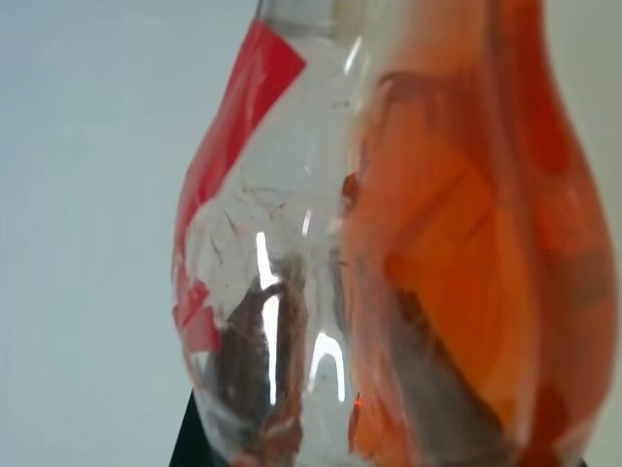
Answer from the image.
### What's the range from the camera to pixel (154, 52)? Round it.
about 29 centimetres

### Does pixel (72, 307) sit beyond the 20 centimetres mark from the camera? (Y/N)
Y

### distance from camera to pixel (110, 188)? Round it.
about 29 centimetres

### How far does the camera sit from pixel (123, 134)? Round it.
about 29 centimetres

